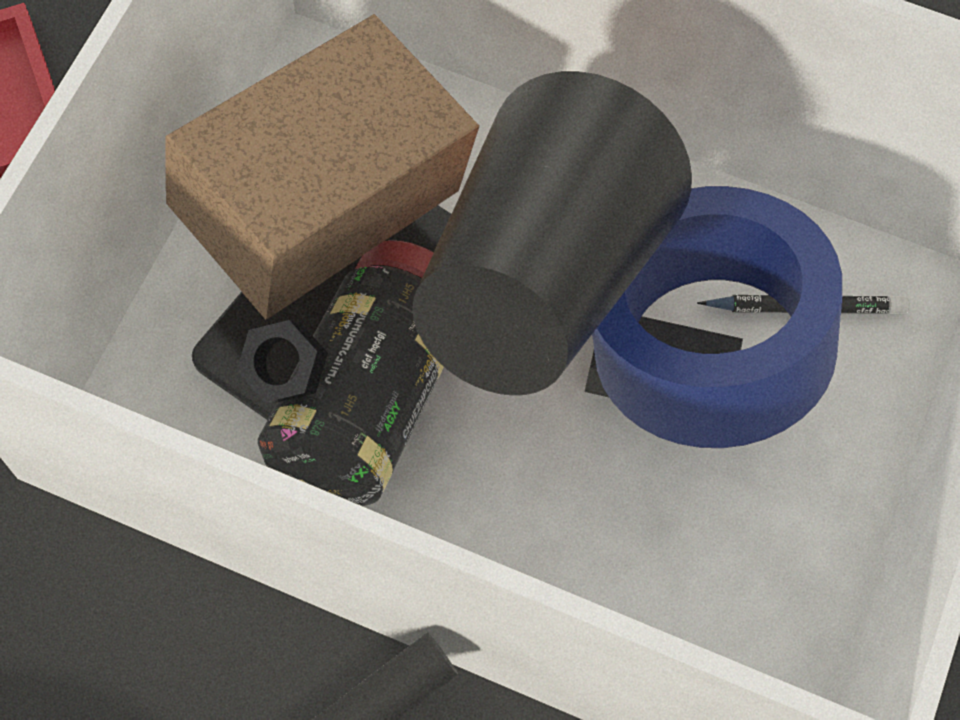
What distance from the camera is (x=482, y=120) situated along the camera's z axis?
0.813m

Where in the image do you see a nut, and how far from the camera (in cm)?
(258, 356), 66.6 cm

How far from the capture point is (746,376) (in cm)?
62.9

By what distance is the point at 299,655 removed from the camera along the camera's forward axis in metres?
0.705

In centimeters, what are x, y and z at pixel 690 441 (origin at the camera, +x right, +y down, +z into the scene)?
(9.2, 3.5, 66.7)

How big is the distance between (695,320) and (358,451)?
0.664 feet

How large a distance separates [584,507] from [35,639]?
262 mm

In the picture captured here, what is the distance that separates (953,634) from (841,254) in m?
0.288

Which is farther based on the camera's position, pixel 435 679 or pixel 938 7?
pixel 938 7

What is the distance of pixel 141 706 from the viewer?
27.33 inches

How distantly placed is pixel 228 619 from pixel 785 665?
0.258 metres

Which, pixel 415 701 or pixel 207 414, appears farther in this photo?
pixel 207 414

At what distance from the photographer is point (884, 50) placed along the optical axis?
2.191ft

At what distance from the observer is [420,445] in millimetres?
742

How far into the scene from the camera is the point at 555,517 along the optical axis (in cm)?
73.0

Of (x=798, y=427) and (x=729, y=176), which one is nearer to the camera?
(x=798, y=427)

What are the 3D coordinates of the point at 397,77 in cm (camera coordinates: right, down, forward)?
(-3.7, -12.8, 69.3)

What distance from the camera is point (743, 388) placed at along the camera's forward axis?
63.0cm

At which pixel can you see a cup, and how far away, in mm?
(550, 229), 567 mm
